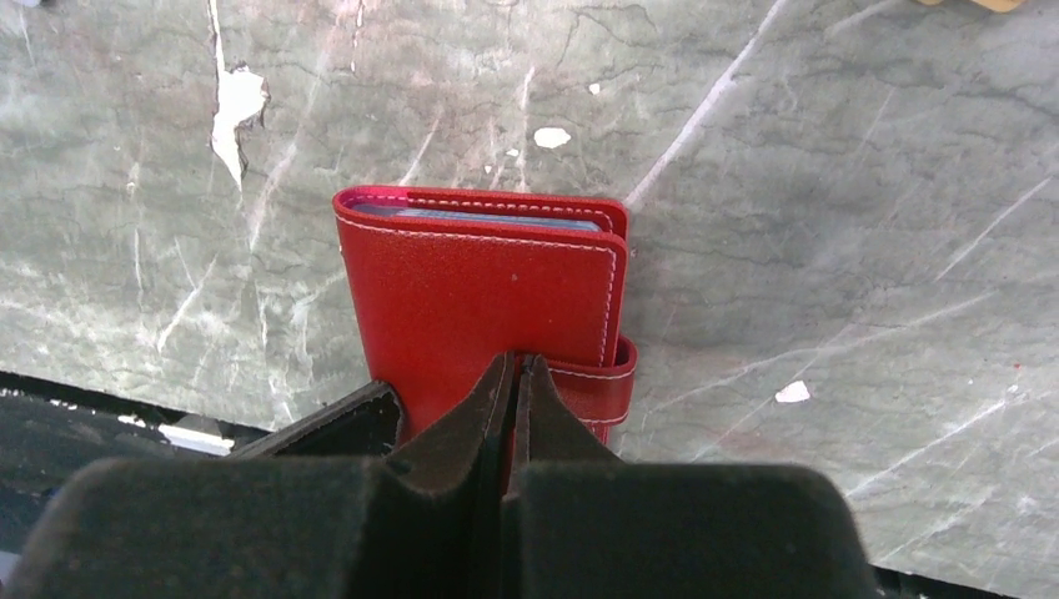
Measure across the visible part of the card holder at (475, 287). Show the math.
Actual span ~ 7.3 cm
Edges: (356, 312), (621, 315)
Span in pixels = sqrt((621 - 356)**2 + (315 - 312)**2) = 265 px
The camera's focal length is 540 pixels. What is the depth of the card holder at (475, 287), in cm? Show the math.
Distance = focal length * actual span / span in pixels = 540 * 7.3 / 265 = 14.9 cm
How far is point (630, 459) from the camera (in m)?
0.190
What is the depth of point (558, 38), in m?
0.121
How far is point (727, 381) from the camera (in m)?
0.166
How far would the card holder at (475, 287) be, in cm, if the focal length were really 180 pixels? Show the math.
Distance = focal length * actual span / span in pixels = 180 * 7.3 / 265 = 5.0 cm
